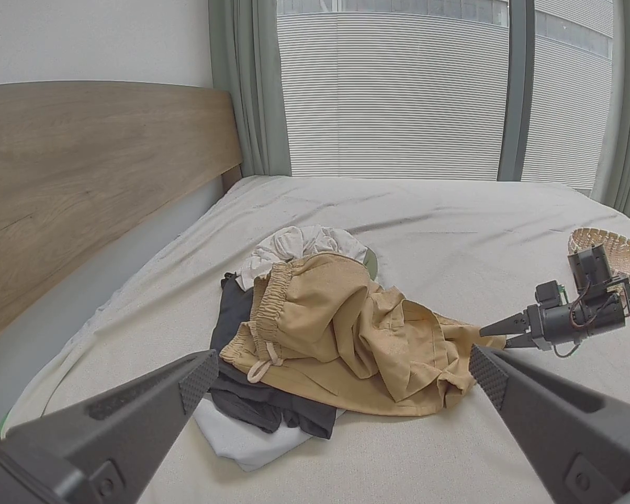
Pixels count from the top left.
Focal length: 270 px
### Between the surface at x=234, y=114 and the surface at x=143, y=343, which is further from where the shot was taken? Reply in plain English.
It's the surface at x=234, y=114.

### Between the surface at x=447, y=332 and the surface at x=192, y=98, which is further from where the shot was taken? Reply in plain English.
It's the surface at x=192, y=98.

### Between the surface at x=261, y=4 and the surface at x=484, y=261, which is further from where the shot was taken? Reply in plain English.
It's the surface at x=261, y=4.

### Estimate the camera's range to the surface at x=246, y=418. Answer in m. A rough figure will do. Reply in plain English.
Somewhere near 0.29 metres.

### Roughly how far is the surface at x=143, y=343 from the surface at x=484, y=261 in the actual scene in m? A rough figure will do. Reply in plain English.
0.79 metres or so.

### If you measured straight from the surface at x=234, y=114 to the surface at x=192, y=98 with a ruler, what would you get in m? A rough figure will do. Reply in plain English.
Around 0.40 metres, point to point.

